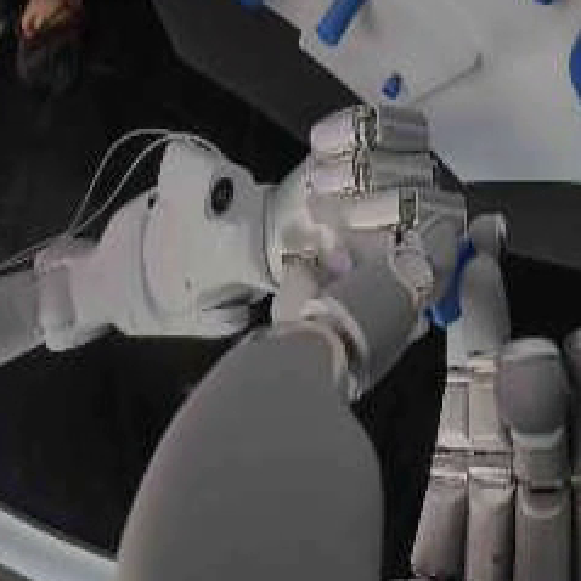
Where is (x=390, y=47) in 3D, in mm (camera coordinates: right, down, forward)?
(63, -152, 229)

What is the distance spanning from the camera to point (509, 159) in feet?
0.835

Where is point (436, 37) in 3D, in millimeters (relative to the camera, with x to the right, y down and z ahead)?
(83, -141, 190)

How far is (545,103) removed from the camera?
16.8 cm

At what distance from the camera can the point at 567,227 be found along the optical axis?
0.267m

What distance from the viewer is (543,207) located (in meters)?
0.282

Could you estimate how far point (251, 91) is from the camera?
0.620m

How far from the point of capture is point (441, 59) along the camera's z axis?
203 millimetres

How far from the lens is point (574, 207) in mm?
234

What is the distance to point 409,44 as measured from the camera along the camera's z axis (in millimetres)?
212

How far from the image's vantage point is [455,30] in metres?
0.176

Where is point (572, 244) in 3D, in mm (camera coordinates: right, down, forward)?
(303, -62, 280)
